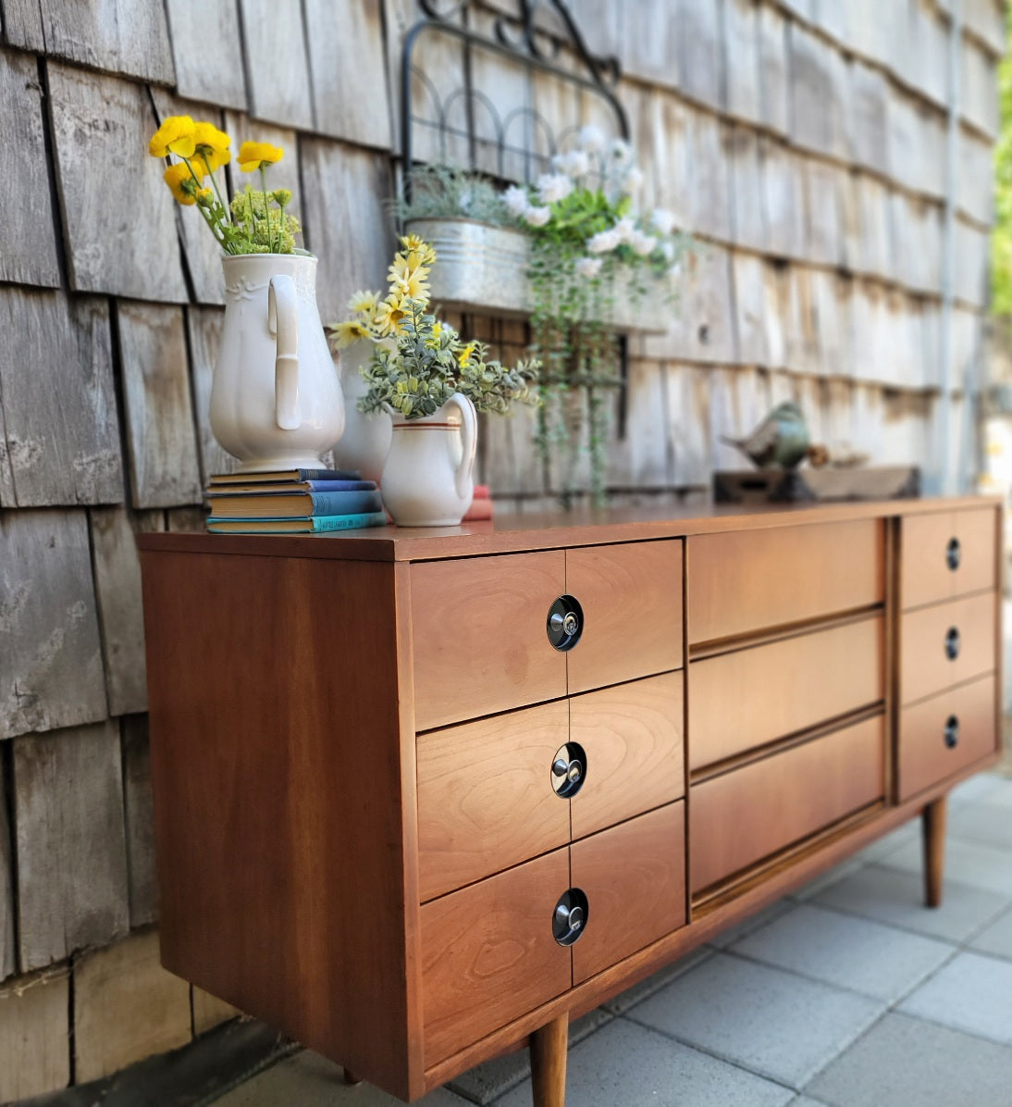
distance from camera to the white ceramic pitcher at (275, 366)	191.6 cm
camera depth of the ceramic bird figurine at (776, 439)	280.4 cm
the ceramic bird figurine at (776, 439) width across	10.0 cm
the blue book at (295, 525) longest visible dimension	20.6 cm
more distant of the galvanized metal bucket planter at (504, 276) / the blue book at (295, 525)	the galvanized metal bucket planter
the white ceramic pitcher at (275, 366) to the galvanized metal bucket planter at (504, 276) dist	59.6 cm
